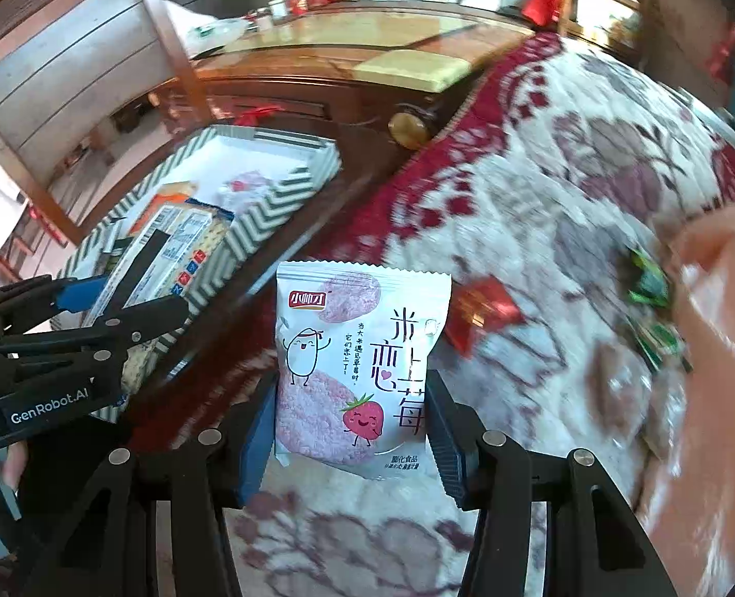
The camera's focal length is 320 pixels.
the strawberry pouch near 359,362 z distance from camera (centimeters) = 10.7
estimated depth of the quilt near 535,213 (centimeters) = 26.9
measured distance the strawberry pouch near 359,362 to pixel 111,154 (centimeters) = 240.3
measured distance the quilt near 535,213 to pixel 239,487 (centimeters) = 31.0
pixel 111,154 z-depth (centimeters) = 146.2
